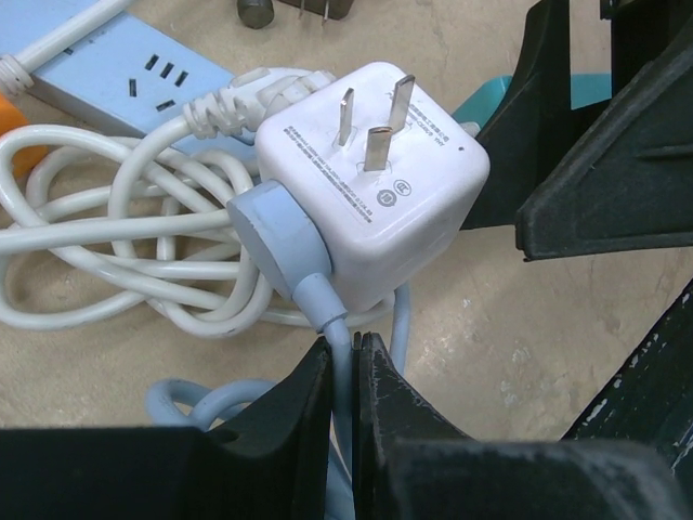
Input: If I'm looking through this camera, how far away is pixel (x=400, y=206) in centimetres? Round it. Reply in plain English.
Output: Looks like 13 centimetres.
Input: How far into the scene is pixel (x=688, y=141), counting from the camera in centimetres? Round it. Reply in plain English.
Output: I'd estimate 11 centimetres.
Input: which of pixel (x=396, y=159) and pixel (x=513, y=23) does the camera see from farther away
Reply in plain English.
Output: It's pixel (x=513, y=23).
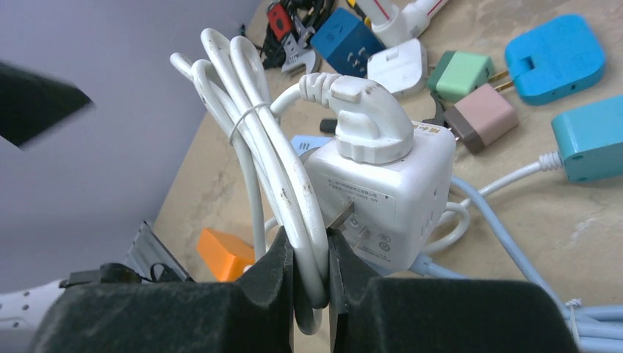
Input: If I'm looking through this camera, how far away is pixel (x=310, y=175) in centimetres? Round it. Reply in plain English.
Output: Looks like 15 centimetres.
Input: How far into the scene is pixel (x=235, y=108), counting from the camera in centimetres? Round it. Reply in plain English.
Output: I'd estimate 15 centimetres.
Input: which of pixel (x=404, y=205) and pixel (x=99, y=176) does the camera see from farther away
Reply in plain English.
Output: It's pixel (x=99, y=176).
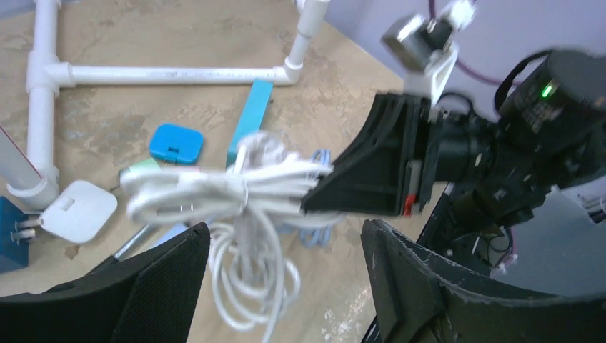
Input: If I'm looking through this camera, how far away is pixel (x=284, y=36) in centimetres? Round it. Reply in plain English.
Output: Looks like 65 centimetres.
Input: How far into the scene is pixel (x=368, y=279), counting from the camera in centimetres? Round it. Reply in plain English.
Output: I'd estimate 43 centimetres.
Input: which of pixel (x=546, y=83) and pixel (x=329, y=98) does the camera see from farther away
Reply in plain English.
Output: It's pixel (x=329, y=98).
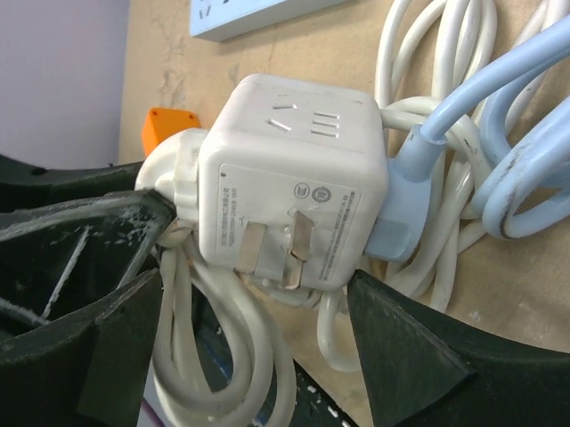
Input: If I'm looking through this camera, how far away is pixel (x=54, y=390) in centimetres? Round it. Reply in plain English.
Output: Looks like 7 centimetres.
Input: How far into the scene is pixel (x=371, y=229), counting from the camera in centimetres? Round it. Reply in plain English.
Output: I'd estimate 13 centimetres.
Input: which of pixel (x=196, y=20) and pixel (x=157, y=156) does the camera see from farther away
Reply in plain English.
Output: It's pixel (x=196, y=20).
